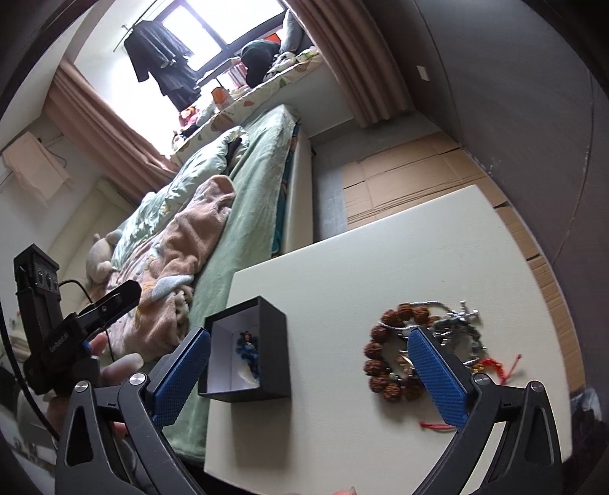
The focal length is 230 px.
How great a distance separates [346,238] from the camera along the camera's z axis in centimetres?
34.1

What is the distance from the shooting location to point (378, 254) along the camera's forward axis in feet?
0.97

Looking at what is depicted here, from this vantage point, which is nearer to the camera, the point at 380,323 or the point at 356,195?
the point at 380,323

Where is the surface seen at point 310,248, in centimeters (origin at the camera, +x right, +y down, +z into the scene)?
(0.4, -2.2, 36.9)

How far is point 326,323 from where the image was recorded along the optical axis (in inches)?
10.98

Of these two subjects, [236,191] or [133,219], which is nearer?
[236,191]

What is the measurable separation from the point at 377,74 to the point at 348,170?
2.374ft

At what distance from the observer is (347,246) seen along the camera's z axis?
0.33 m

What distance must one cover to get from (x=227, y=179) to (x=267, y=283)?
0.47 metres

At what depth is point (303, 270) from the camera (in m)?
0.35

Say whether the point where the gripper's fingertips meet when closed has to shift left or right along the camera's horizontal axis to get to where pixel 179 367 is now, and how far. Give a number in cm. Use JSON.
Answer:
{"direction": "left", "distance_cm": 5.3}

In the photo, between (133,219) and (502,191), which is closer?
(502,191)

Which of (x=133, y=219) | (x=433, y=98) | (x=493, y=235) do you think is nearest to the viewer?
(x=493, y=235)

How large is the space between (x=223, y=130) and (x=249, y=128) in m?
0.39

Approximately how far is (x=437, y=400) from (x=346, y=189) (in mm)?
1193

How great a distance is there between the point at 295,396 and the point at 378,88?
1.61 metres

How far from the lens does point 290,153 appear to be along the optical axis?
1.09m

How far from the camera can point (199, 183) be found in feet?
2.60

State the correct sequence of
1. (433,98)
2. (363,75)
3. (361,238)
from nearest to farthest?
(361,238), (433,98), (363,75)

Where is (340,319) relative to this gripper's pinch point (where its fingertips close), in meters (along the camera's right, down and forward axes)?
(0.037, 0.032, 0.143)

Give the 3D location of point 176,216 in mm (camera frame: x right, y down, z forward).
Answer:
(-374, -130, 586)

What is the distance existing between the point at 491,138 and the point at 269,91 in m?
1.40

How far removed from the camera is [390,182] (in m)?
1.03

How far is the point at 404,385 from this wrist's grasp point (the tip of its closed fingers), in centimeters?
12.3

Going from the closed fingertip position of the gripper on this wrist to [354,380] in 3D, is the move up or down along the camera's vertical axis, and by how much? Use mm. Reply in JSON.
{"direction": "down", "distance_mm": 87}

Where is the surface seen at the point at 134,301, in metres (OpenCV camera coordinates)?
(-0.142, 0.032, 0.152)

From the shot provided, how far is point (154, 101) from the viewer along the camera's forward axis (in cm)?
160.3
